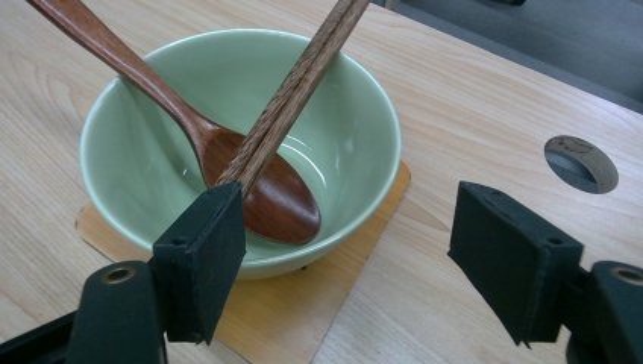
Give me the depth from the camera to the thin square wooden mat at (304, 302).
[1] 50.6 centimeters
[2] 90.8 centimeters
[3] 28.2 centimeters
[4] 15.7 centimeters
[4]
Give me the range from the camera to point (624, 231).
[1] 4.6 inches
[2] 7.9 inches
[2]
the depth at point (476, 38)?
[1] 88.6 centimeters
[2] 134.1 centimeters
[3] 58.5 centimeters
[2]
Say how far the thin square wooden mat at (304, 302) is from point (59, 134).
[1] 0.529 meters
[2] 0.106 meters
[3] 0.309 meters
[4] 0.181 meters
[4]
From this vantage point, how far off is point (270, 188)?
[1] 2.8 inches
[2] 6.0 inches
[2]
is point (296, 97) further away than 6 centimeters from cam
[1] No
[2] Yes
[2]
